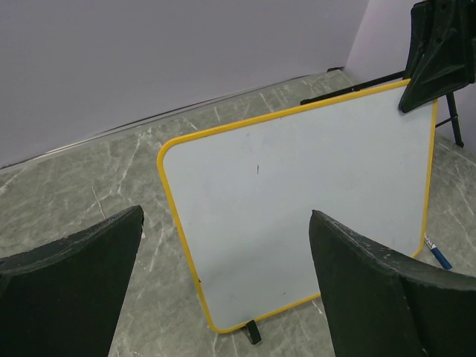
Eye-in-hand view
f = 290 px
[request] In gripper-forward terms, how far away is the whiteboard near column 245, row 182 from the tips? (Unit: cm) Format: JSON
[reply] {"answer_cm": 12.4}
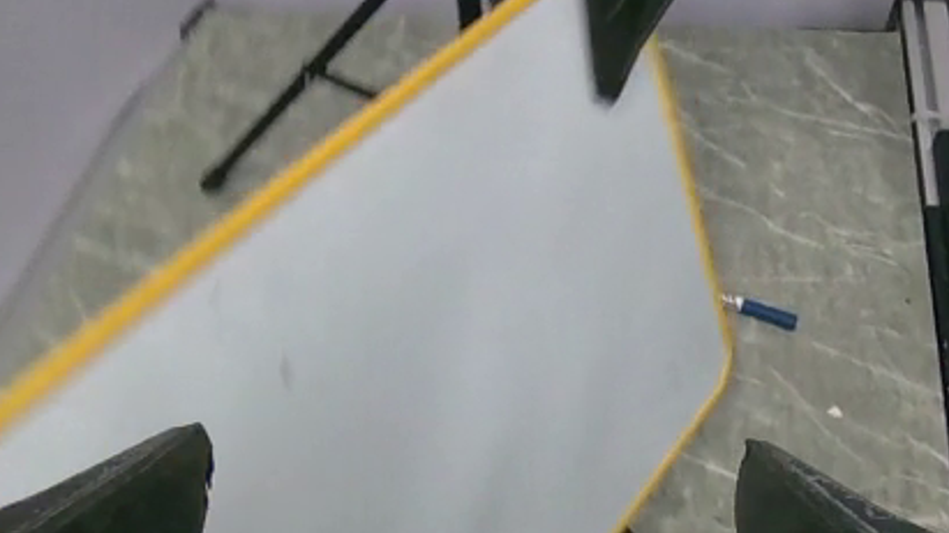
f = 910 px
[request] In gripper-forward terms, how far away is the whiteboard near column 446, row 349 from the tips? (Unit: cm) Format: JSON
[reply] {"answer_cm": 15.4}
